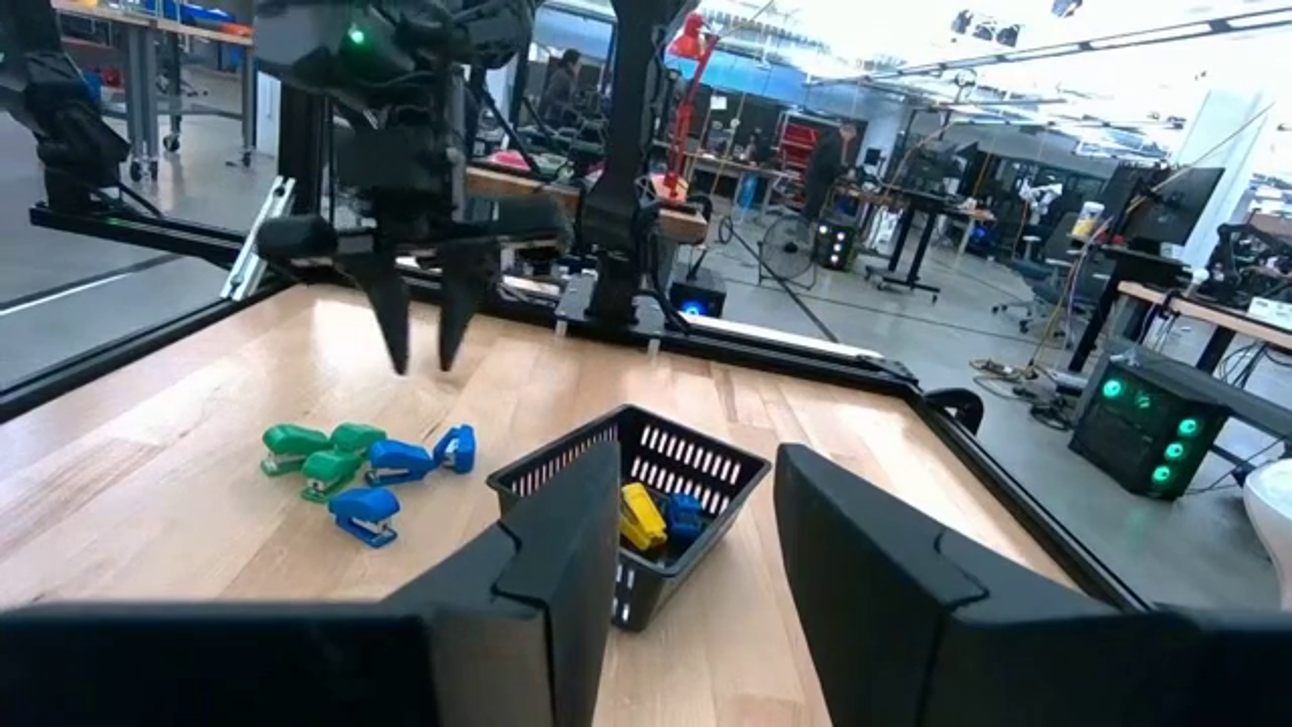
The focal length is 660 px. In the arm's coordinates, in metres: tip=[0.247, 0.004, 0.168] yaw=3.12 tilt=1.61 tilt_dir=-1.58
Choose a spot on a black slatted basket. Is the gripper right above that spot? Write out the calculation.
Black slatted basket: at (675, 461)
Spot straight below the gripper: below the picture
Error right in the picture ~ 0.040 m
Error up in the picture ~ 0.308 m
Picture right, in the arm's axes = (cos(yaw), sin(yaw)) = (cos(3.12), sin(3.12)) = (-1.000, 0.022)
Picture up, in the arm's axes = (-sin(yaw), cos(yaw)) = (-0.022, -1.000)
Move = error right * picture right + error up * picture up = 0.040 * (-1.000, 0.022) + 0.308 * (-0.022, -1.000) = (-0.047, -0.307) m
Target = tip + move = (0.247, 0.004) + (-0.047, -0.307) = (0.200, -0.303) m
Length of the move = sqrt((-0.047)**2 + (-0.307)**2) = 0.311 m
Lined up (within 0.02 m)? 0.311 >= 0.02, so no
